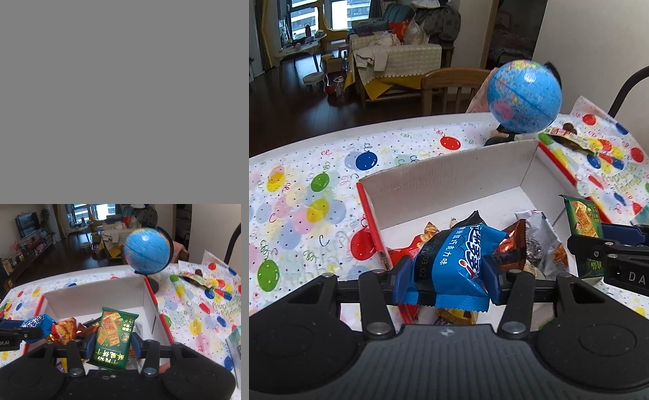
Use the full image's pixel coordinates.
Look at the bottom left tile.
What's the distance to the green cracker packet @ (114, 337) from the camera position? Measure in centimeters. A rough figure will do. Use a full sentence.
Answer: The image puts the green cracker packet @ (114, 337) at a depth of 14 centimeters.
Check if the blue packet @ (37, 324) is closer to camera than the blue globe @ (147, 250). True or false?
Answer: True
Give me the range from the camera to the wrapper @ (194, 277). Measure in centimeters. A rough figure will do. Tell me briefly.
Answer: From the lens, the wrapper @ (194, 277) is about 43 centimeters away.
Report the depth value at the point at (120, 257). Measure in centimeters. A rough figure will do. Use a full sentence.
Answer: Looking through the camera, the point at (120, 257) is about 202 centimeters away.
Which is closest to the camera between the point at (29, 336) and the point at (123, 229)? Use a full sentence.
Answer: Between the point at (123, 229) and the point at (29, 336), the nearer to the camera turns out to be the point at (29, 336).
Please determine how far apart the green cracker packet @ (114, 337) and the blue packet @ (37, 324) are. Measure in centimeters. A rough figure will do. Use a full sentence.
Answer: The vector from the green cracker packet @ (114, 337) to the blue packet @ (37, 324) has a length of 13 centimeters.
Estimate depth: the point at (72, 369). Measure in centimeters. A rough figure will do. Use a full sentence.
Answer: The point at (72, 369) appears at a camera distance of 5 centimeters.
